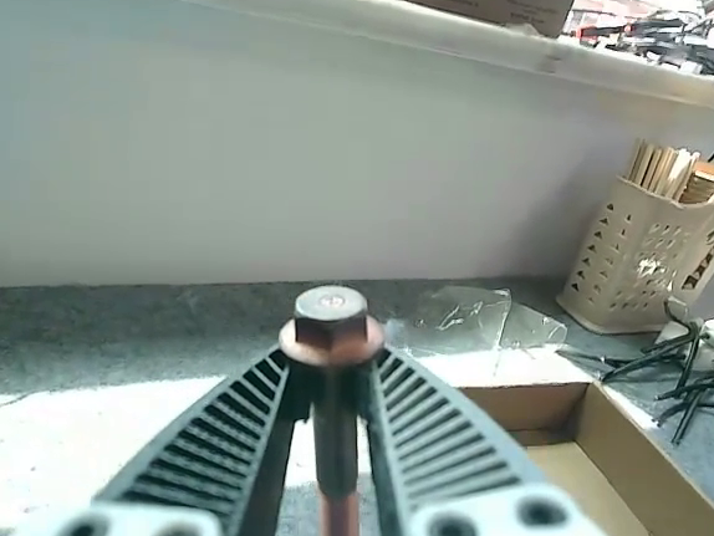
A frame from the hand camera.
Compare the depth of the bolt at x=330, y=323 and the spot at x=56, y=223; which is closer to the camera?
The bolt at x=330, y=323
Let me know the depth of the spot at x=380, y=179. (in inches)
20.7 in
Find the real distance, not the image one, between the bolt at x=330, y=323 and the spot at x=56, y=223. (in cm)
39.5 cm
